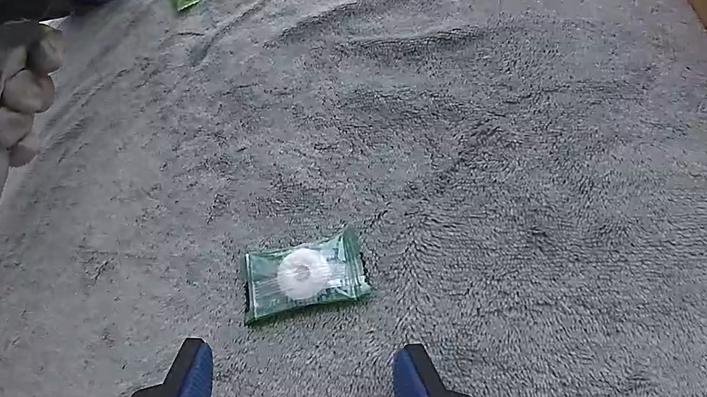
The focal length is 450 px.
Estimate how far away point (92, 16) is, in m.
0.34
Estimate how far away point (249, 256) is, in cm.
16.3
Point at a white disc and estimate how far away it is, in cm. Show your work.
Position in the image: (304, 273)
Edges: (282, 290), (325, 257)
Size in the image = √((325 - 282)² + (290 - 257)²) = 54 px
Actual size ≈ 1.8 cm
Distance = focal length × actual size / size in the image = 450 × 1.8 / 54 = 15.0 cm
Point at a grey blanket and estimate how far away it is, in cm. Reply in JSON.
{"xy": [438, 50], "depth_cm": 17.1}
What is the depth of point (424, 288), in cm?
13.4
